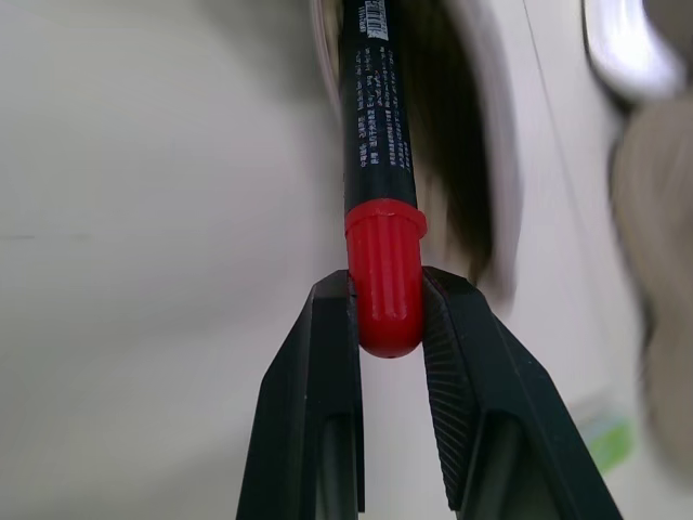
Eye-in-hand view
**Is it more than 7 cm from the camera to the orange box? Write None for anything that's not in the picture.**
None

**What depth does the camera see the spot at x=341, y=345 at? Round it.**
Approximately 7 cm

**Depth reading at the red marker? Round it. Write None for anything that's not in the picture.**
Approximately 10 cm

